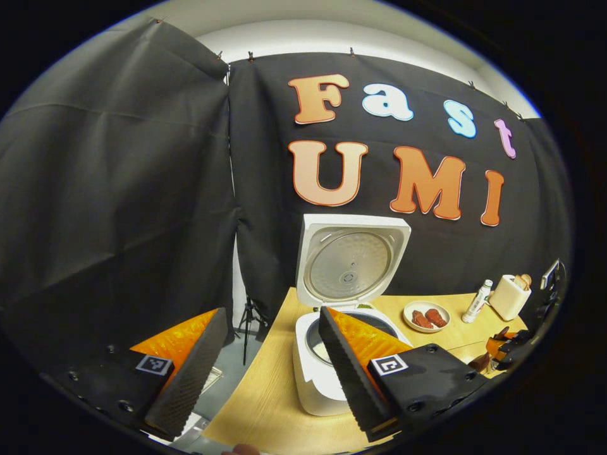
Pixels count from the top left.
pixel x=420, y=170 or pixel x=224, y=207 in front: Pixel x=420, y=170
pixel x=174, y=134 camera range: 484 millimeters
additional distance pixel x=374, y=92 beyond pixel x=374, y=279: 233 millimeters
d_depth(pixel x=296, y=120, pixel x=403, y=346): 717 millimeters
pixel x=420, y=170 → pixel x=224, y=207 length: 893 millimeters
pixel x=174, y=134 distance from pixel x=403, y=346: 739 millimeters
